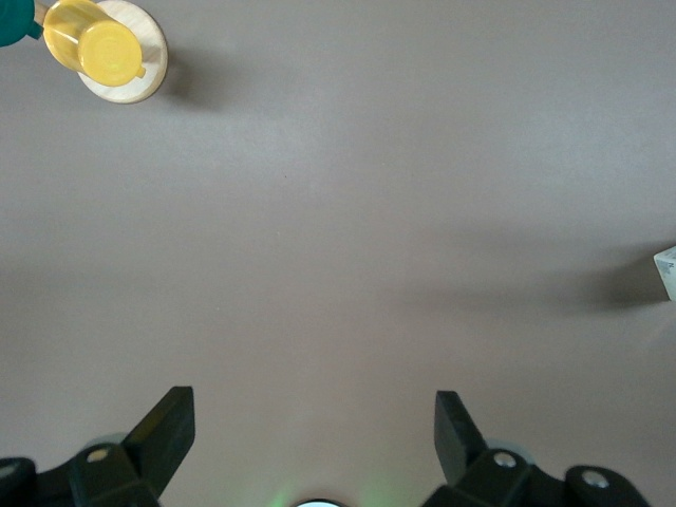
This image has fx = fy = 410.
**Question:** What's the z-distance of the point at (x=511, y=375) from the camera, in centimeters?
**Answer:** 62.1 cm

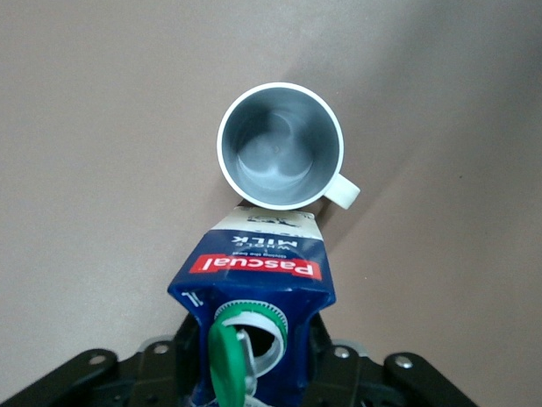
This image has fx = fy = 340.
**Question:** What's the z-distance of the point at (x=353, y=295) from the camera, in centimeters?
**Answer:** 33.9 cm

